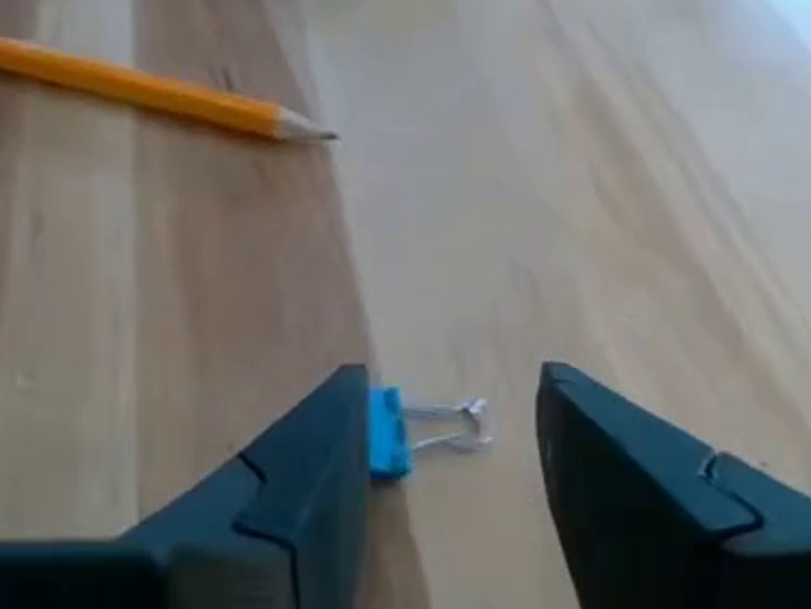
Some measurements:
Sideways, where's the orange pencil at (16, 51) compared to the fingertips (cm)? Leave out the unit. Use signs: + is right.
-10.3
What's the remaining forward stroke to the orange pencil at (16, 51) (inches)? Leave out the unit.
3.2
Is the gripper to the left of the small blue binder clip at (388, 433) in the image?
no
